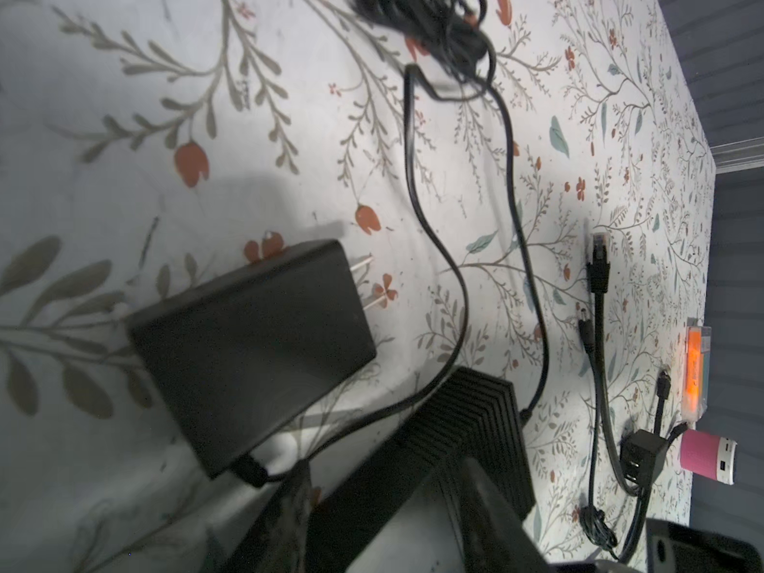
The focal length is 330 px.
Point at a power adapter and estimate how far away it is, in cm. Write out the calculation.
Location: (246, 346)
Edges: (170, 410), (367, 325)
Size in the image = √((367 - 170)² + (410 - 325)²) = 215 px
Actual size ≈ 4.8 cm
Distance from the camera = focal length · actual size / size in the image = 330 · 4.8 / 215 = 7.4 cm
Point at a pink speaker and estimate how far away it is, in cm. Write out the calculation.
Location: (709, 452)
Edges: (703, 475), (713, 435)
Size in the image = √((713 - 703)² + (475 - 435)²) = 41 px
Actual size ≈ 6.0 cm
Distance from the camera = focal length · actual size / size in the image = 330 · 6.0 / 41 = 48.3 cm
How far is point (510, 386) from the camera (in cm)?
13.5
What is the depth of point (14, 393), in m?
0.067
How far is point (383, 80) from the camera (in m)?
0.123
